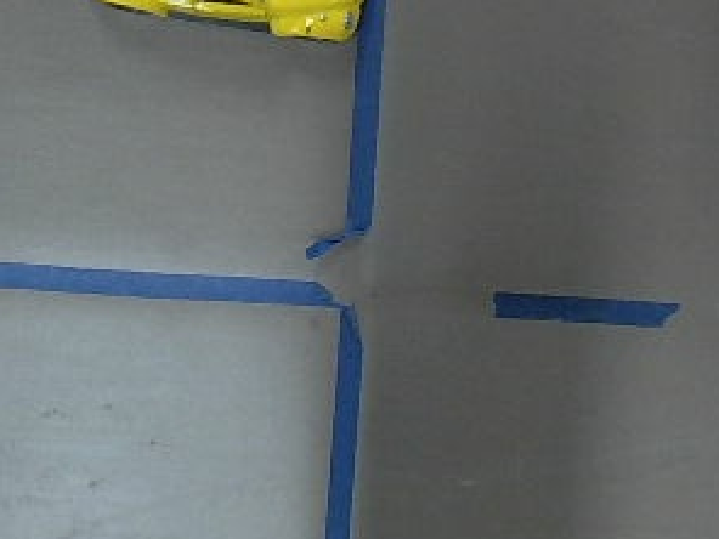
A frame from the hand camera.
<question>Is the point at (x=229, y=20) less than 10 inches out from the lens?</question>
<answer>nope</answer>
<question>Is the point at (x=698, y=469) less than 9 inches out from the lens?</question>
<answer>nope</answer>
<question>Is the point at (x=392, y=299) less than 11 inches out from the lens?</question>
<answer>nope</answer>
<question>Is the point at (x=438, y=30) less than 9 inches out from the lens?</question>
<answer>nope</answer>
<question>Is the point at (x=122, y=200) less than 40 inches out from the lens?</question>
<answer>yep</answer>
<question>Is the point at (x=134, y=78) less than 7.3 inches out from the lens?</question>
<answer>nope</answer>
